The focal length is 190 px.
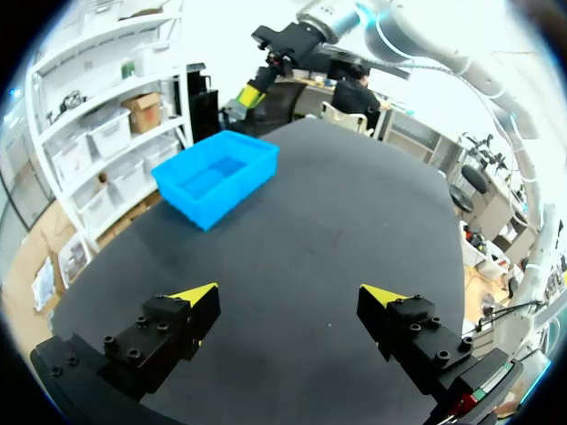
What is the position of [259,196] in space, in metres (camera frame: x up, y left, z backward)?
(0.034, 0.048, -0.390)

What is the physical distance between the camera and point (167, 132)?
57.04 inches

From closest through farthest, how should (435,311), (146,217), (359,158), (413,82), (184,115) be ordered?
1. (435,311)
2. (146,217)
3. (359,158)
4. (184,115)
5. (413,82)

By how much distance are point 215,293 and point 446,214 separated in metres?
0.62

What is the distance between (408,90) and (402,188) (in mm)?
2789

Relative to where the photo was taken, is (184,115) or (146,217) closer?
(146,217)

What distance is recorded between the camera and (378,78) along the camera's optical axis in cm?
214.8

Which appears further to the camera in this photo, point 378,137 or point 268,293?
point 378,137

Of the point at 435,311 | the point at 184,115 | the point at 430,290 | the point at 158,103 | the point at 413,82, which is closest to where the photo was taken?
the point at 435,311

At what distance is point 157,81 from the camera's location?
1.14 m

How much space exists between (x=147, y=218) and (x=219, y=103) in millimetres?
2089

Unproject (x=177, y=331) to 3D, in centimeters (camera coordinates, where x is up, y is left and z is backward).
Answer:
(-5.2, 4.7, -6.3)

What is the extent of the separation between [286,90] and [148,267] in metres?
1.34

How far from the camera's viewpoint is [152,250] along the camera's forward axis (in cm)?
27.1

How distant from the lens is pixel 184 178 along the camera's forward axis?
1.285 ft

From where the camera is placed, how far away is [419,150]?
84.94 inches

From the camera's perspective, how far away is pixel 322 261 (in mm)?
294

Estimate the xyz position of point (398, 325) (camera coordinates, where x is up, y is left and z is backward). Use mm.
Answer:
(-50, -51, -64)

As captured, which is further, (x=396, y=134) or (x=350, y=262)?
(x=396, y=134)

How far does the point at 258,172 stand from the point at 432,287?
0.42 metres

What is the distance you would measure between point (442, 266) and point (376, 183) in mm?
281

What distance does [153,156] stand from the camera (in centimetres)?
114.0

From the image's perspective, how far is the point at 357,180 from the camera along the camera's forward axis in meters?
0.47
